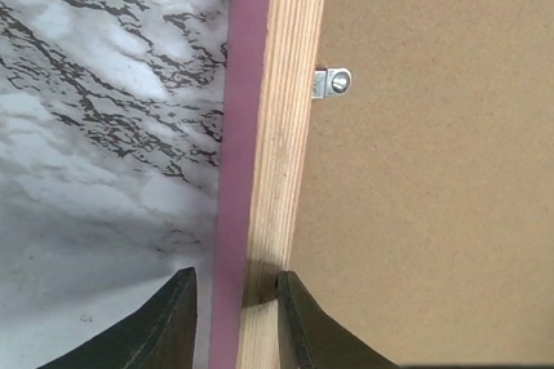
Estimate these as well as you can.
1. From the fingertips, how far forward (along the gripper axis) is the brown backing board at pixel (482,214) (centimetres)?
5.0 centimetres
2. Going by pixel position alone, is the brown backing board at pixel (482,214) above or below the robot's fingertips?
above
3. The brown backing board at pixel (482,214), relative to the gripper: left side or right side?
right
